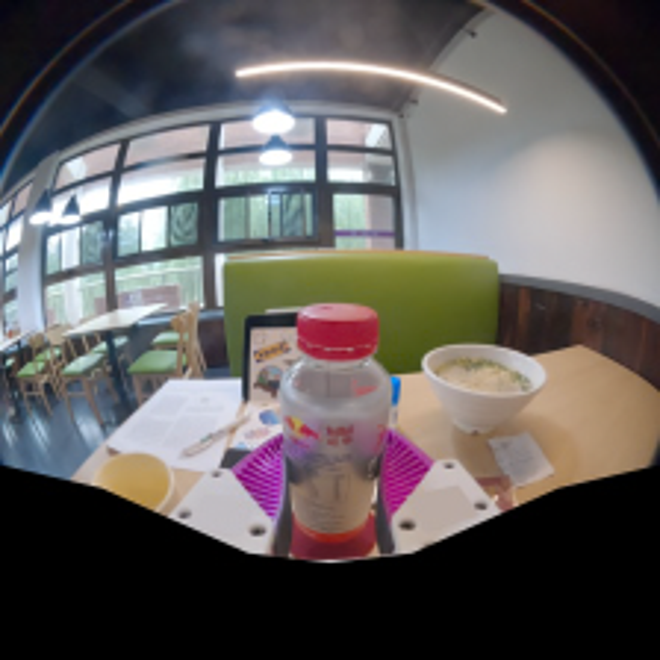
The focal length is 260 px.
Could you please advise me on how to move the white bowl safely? Keep it level and move slowly.
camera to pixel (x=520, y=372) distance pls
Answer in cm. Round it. about 31 cm
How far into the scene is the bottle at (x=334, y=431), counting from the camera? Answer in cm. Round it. about 9 cm
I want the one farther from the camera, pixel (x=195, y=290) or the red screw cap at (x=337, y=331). pixel (x=195, y=290)
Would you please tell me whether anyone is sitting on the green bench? No, nobody can be seen sitting on the green bench.
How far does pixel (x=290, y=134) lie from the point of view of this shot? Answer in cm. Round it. about 230 cm
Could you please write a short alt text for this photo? A gripper camera's view of a bottle in front of a table with a bowl of food, in a restaurant-like room with green seating.
